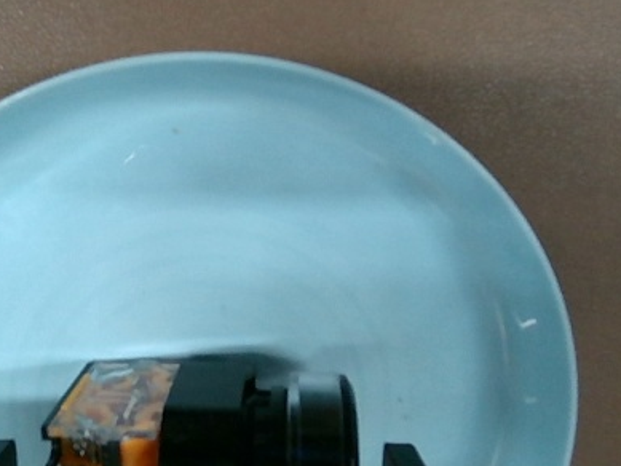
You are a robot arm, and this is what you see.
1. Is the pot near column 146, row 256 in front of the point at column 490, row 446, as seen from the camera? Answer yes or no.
No pot in view.
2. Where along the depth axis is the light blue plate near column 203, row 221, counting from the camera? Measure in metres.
~0.148 metres.
